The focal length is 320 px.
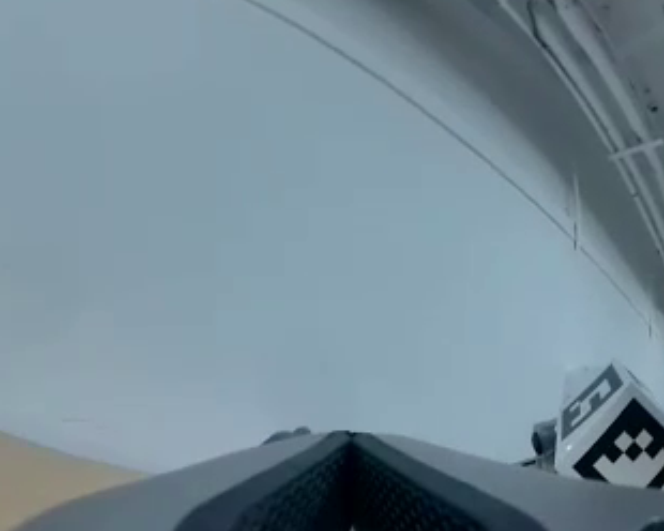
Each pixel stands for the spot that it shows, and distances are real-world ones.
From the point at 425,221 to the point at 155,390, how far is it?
3.236 ft

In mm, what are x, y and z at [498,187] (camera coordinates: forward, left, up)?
(1448, -809, 389)

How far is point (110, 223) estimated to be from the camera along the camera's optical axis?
0.67 m

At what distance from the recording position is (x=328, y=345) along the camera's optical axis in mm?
870

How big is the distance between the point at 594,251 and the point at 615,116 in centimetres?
100.7

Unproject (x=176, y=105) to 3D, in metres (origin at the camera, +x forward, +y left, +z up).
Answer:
(0.787, 0.421, 0.431)

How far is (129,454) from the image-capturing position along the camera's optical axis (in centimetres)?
59.3

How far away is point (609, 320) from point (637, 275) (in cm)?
147.9

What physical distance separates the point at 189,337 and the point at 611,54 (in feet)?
9.39

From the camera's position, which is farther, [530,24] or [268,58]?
[530,24]

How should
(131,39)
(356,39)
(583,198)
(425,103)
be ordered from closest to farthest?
(131,39)
(356,39)
(425,103)
(583,198)

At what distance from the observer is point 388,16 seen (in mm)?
1337

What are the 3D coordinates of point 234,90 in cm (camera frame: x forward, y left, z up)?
(87.5, 29.0, 51.3)

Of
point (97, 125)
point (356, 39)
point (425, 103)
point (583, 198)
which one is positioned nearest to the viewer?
point (97, 125)

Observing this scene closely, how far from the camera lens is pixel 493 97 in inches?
65.26

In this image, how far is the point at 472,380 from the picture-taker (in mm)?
1116

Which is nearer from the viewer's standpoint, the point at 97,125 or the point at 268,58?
the point at 97,125

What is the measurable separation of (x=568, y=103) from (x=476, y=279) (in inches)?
82.75

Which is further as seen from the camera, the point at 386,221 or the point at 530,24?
the point at 530,24

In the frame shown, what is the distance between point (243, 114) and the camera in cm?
87.5

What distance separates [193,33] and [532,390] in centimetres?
195.6

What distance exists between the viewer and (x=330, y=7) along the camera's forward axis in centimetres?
115.3

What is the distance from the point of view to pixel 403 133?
46.45 inches
